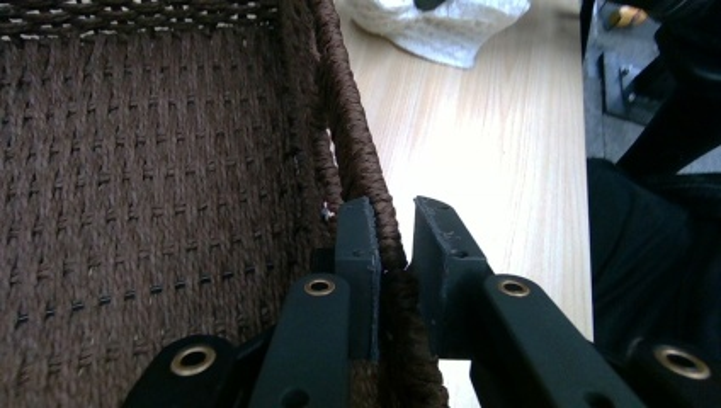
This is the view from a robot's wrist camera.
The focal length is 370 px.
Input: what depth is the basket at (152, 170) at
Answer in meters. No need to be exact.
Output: Somewhere near 0.22 m.
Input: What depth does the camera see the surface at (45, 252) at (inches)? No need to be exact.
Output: That's 8 in.
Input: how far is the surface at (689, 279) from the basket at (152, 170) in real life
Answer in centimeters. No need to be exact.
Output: Approximately 44 cm.
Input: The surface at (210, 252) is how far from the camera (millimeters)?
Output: The depth is 206 mm.
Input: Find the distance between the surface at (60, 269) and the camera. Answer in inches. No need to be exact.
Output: Depth: 8 in.
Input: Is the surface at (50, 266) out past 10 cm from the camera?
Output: yes
